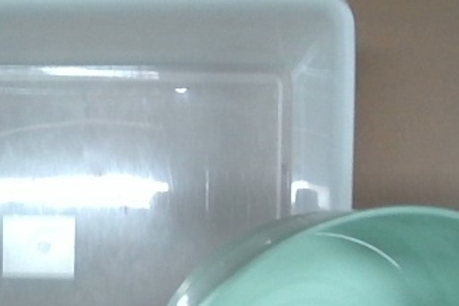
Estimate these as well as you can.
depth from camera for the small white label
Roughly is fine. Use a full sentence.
The small white label lies at roughly 341 mm from the camera.
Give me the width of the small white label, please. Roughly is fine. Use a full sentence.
For the small white label, the width is 44 mm.
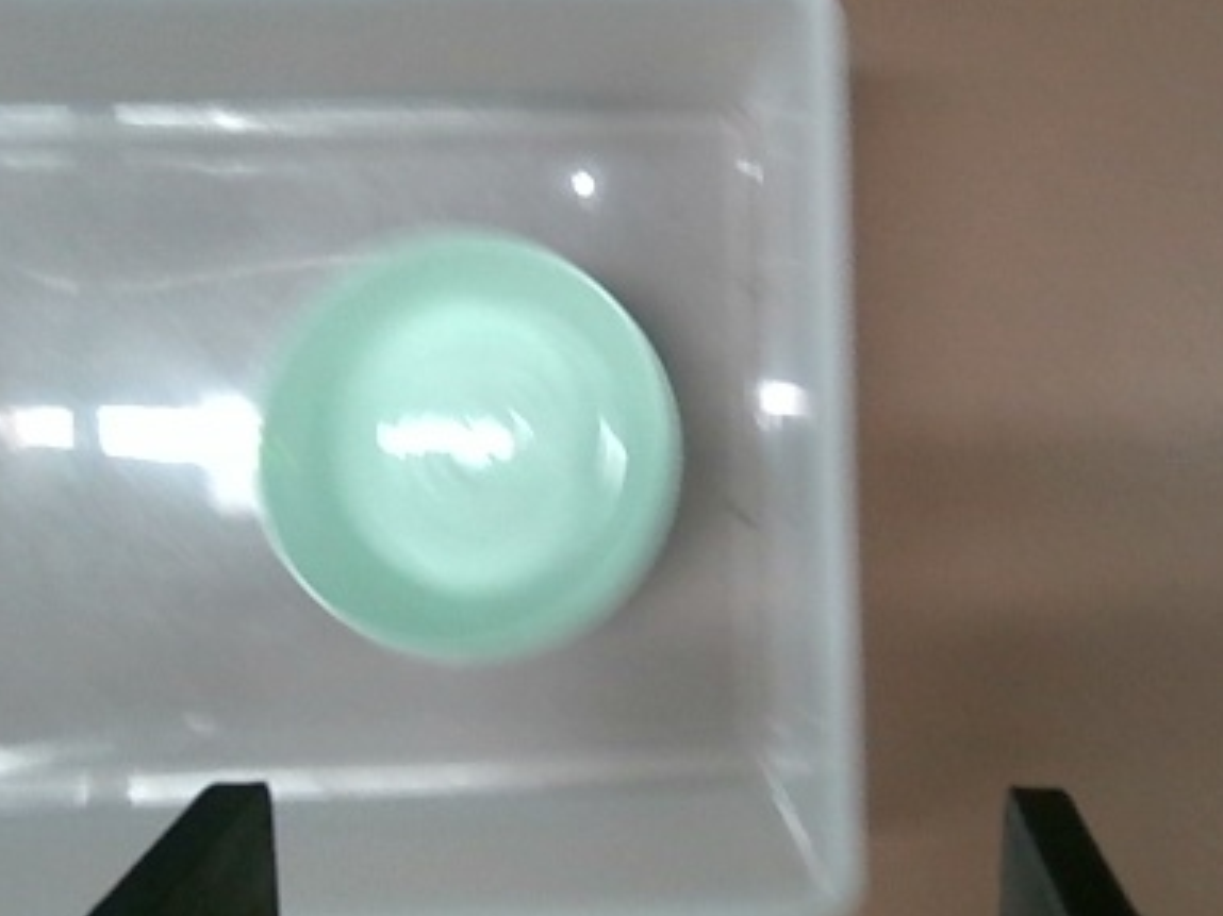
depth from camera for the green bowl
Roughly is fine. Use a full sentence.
The green bowl lies at roughly 394 mm from the camera.
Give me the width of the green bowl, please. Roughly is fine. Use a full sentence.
For the green bowl, the width is 122 mm.
